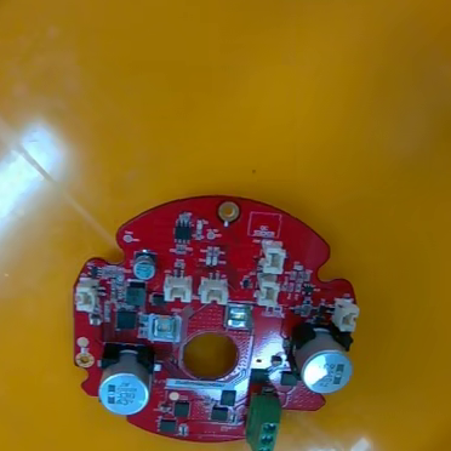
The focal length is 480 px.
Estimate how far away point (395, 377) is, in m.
0.173
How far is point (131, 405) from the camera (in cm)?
14.8
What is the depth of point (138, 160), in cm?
15.1
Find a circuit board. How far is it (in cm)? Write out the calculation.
Pixel: (258, 278)
Edges: (74, 318), (354, 318)
Apparent size = 354 − 74 = 280 px
Actual size ≈ 8.9 cm
Distance = focal length × actual size / apparent size = 480 × 8.9 / 280 = 15.3 cm
